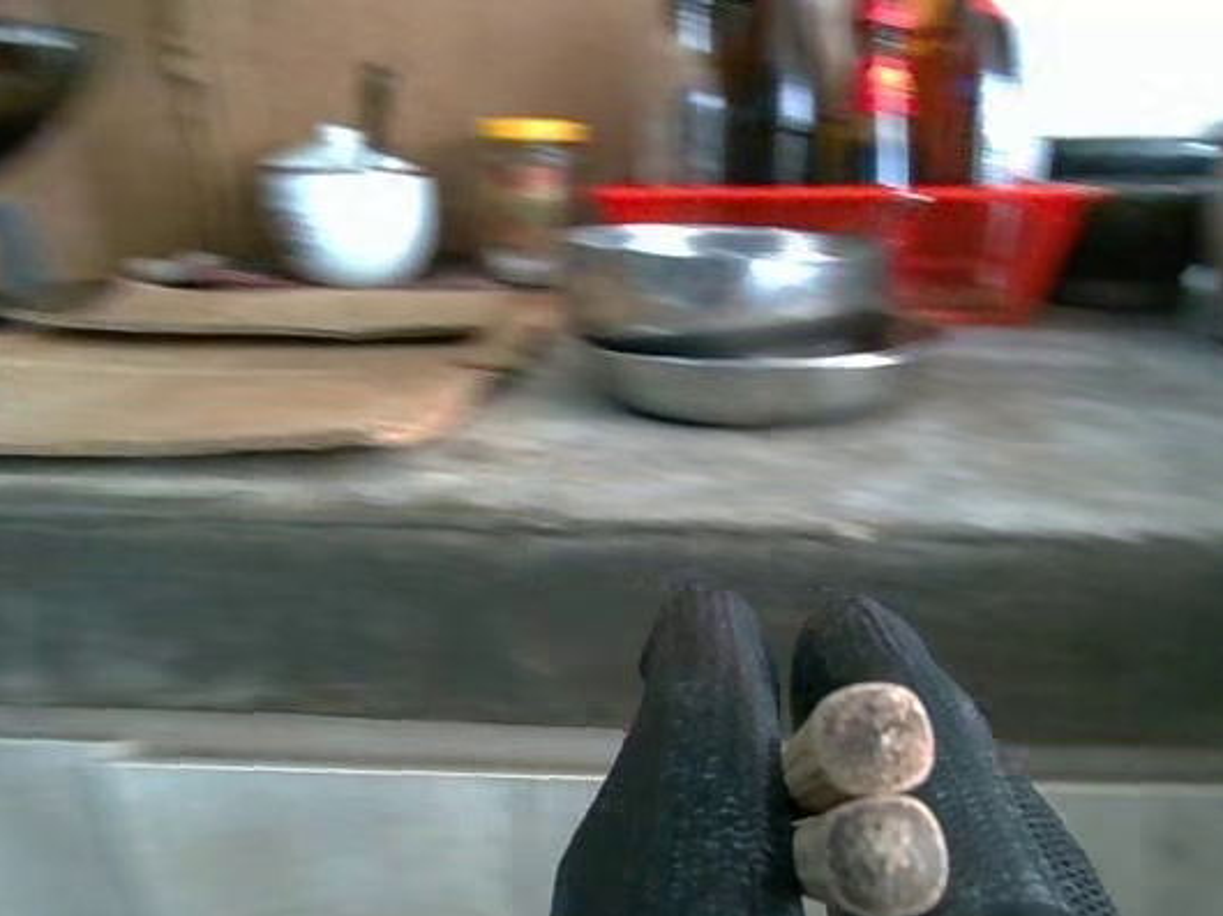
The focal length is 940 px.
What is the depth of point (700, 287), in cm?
36.1
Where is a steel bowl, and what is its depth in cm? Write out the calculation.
Position in the image: (654, 287)
Opposite edges: (566, 289), (887, 289)
Size in the image = 887 - 566 = 321 px
Real size: about 13.4 cm
Depth = focal length * real size / size in the image = 940 * 13.4 / 321 = 39.2 cm
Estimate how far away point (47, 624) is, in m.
0.313
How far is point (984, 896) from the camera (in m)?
0.060
